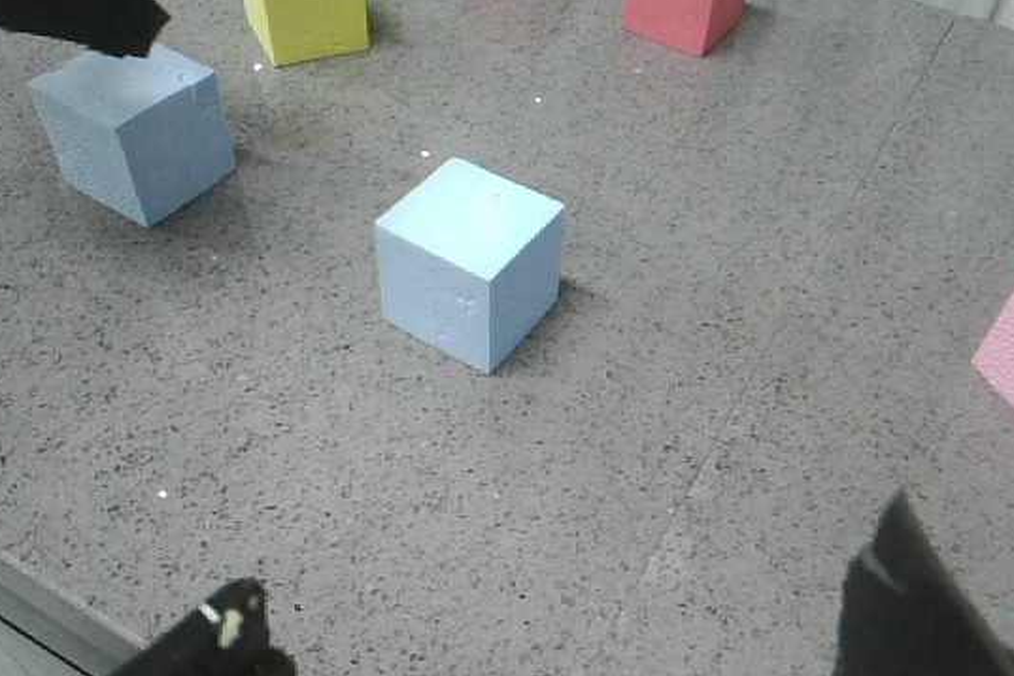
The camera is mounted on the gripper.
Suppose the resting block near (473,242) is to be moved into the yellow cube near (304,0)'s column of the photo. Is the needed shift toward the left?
yes
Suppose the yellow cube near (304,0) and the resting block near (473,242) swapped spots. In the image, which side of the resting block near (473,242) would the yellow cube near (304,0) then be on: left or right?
right
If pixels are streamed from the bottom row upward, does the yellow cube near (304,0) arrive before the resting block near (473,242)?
no
